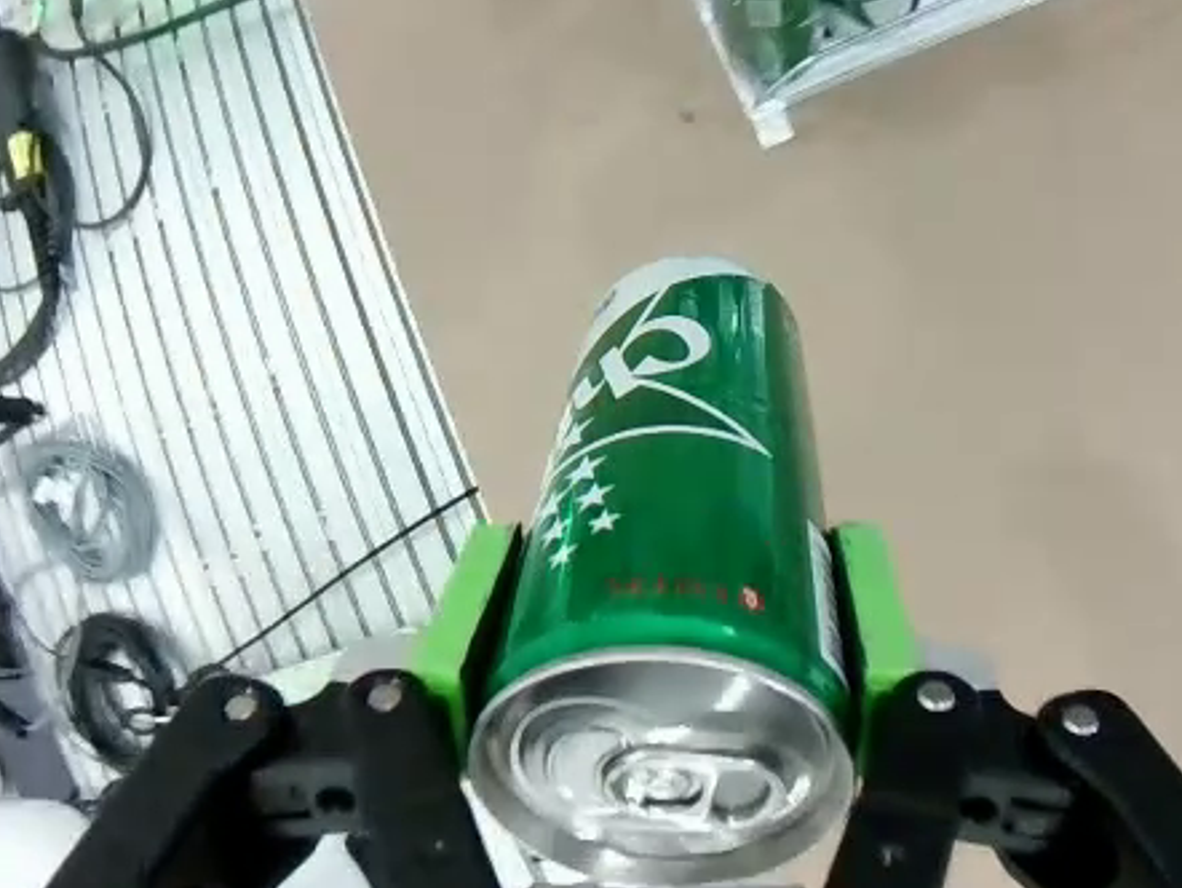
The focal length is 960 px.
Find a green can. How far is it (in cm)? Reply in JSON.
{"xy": [653, 744], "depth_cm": 10.2}
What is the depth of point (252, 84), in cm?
70.5
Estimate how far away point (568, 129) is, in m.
0.524
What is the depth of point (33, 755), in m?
0.687
